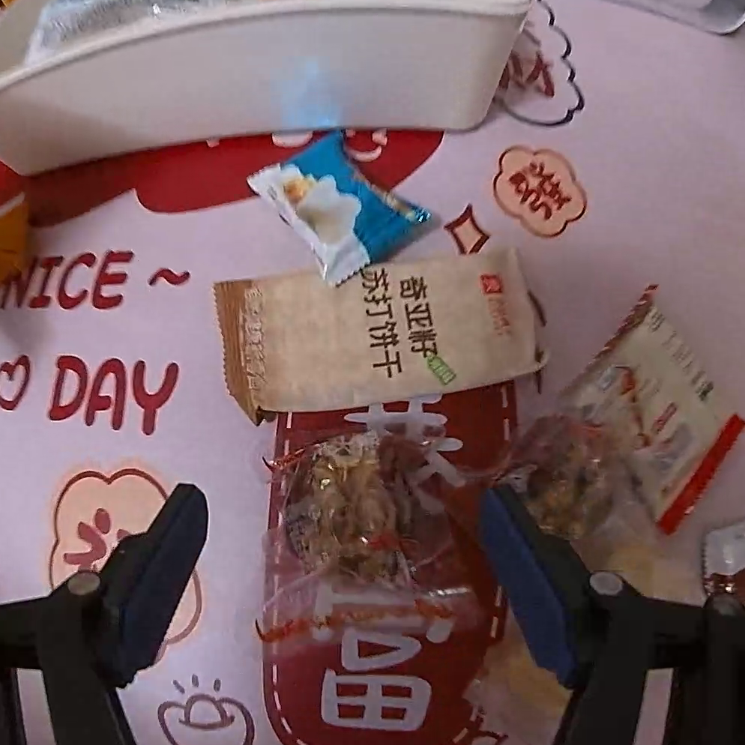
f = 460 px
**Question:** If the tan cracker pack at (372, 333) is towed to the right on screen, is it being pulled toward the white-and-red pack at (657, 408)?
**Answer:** yes

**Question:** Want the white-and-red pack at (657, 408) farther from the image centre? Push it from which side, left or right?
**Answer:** left

